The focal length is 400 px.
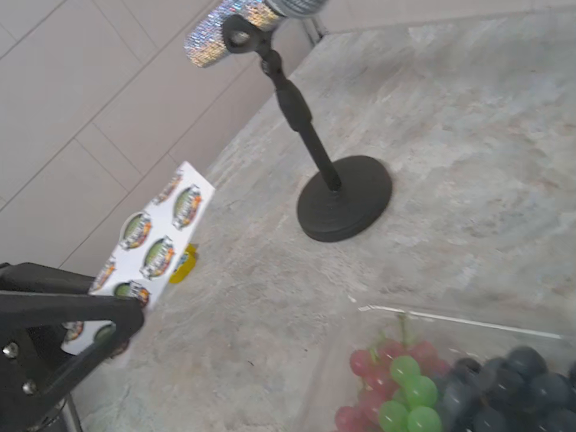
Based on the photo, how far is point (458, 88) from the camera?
49.4 centimetres

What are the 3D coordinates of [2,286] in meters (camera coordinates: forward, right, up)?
(0.211, -0.158, -0.036)

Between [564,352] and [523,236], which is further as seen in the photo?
[523,236]

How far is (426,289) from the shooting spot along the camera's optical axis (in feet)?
1.157

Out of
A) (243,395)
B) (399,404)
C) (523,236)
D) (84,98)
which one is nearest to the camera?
(399,404)

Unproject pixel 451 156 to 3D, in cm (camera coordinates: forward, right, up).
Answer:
(43.5, 17.4, 5.8)

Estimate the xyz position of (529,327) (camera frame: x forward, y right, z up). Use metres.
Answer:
(0.294, 0.176, -0.077)

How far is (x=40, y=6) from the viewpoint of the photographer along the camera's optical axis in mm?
562

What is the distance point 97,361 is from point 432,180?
35.2cm

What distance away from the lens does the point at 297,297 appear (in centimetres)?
42.1

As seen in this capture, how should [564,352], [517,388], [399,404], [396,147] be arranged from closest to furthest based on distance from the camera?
[517,388] → [399,404] → [564,352] → [396,147]

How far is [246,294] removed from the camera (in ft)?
1.510

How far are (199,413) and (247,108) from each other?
0.556 metres

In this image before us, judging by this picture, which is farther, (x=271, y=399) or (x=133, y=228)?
(x=271, y=399)

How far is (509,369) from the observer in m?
0.228

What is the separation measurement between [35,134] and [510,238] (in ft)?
2.100

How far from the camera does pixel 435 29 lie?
1.936ft

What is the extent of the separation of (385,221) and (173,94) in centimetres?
46.0

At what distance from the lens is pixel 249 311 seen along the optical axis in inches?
17.39

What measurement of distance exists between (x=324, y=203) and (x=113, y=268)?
284 mm

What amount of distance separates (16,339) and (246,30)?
0.854 feet

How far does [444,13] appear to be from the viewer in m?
0.616

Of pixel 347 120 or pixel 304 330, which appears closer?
pixel 304 330
